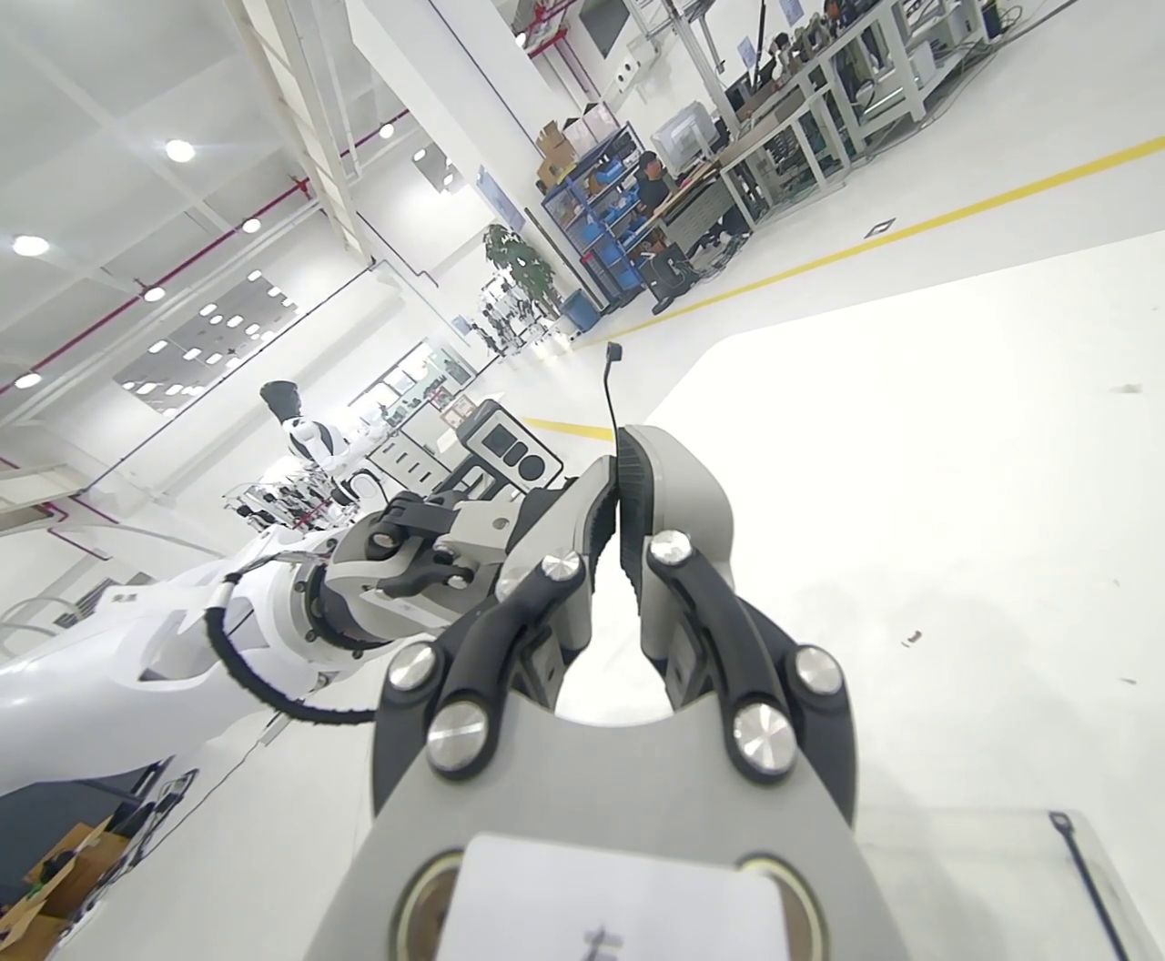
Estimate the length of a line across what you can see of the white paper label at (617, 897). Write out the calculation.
Physical size ≈ 3.5 cm
Edges: (453, 897), (779, 897)
Size in pixels = 779 - 453 = 326 px
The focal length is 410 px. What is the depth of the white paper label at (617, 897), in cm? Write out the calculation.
Depth = focal length · physical size / size in pixels = 410 · 3.5 / 326 = 4.4 cm
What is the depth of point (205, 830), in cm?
229.6
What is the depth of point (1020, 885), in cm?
15.2
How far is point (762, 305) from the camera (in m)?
2.511
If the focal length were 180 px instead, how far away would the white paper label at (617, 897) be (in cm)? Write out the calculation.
Depth = focal length · physical size / size in pixels = 180 · 3.5 / 326 = 1.9 cm
